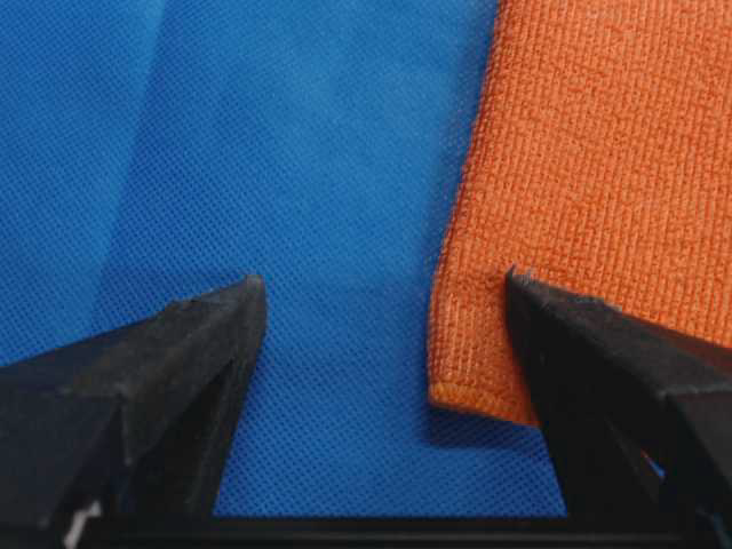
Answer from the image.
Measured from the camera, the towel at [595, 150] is 0.157 m away.
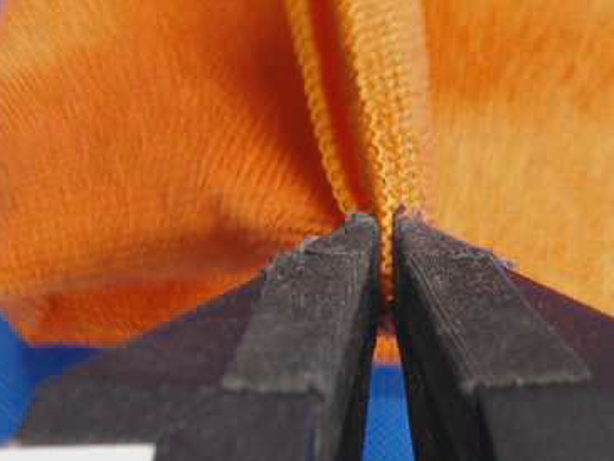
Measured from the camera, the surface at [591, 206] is 0.232 m away.
